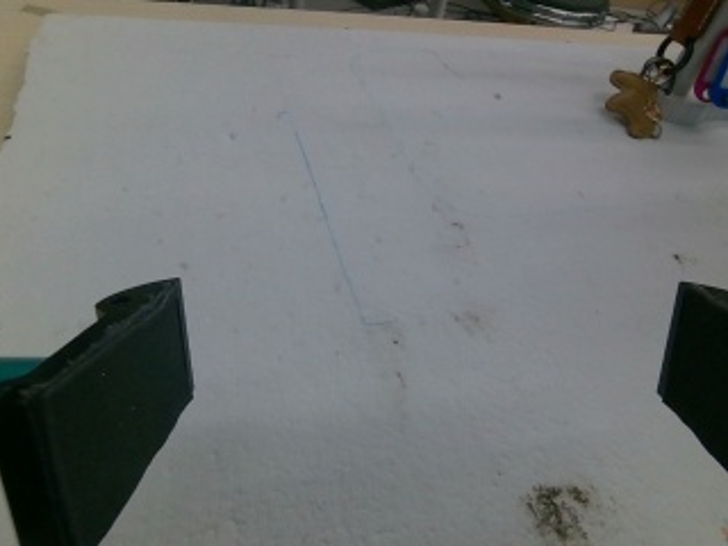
(1) Need depth of the point at <362, 422> from the camera. Answer in centimetres.
Solution: 16.0 centimetres
(2) Estimate the real-world distance between the point at <622, 176> and the point at <410, 433>. Answer in centimetres.
Solution: 21.7 centimetres
(3) So how far is the point at <617, 328> from the point at <485, 123>, in centimetres?
Solution: 15.4 centimetres
